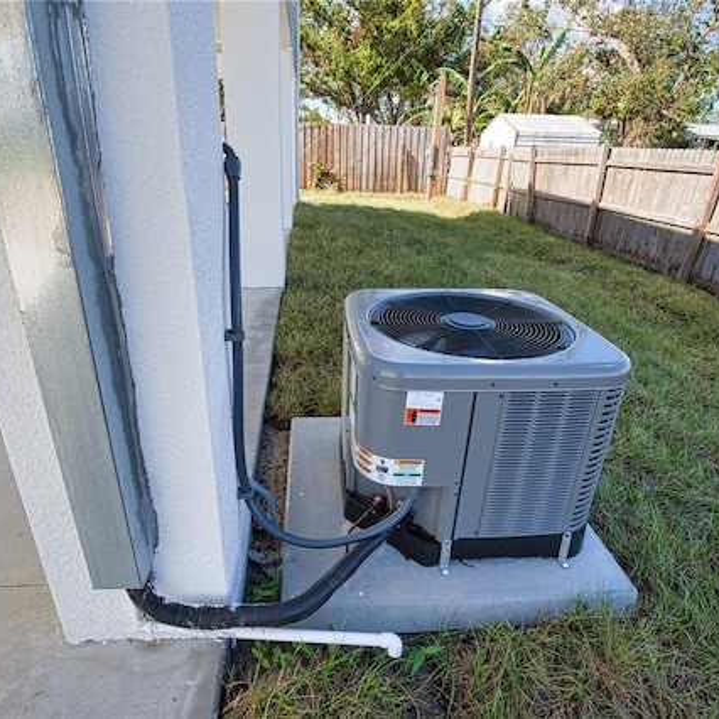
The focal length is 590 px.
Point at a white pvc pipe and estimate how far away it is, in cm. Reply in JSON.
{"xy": [284, 633], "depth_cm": 130.7}
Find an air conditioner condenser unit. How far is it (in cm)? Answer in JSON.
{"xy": [476, 421], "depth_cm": 128.4}
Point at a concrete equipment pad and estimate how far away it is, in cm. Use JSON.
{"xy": [421, 584], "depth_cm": 144.1}
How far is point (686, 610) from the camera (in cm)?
145.6
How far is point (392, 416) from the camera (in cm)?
127.7
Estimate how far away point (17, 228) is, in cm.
89.7
